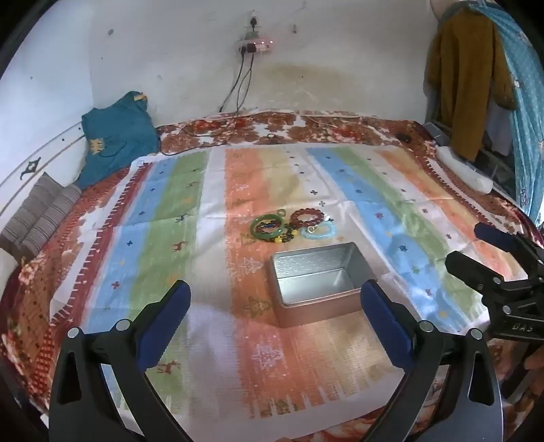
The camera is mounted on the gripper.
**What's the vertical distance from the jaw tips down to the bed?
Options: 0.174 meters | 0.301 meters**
0.174 meters

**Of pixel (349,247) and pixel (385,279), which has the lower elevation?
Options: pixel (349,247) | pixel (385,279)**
pixel (385,279)

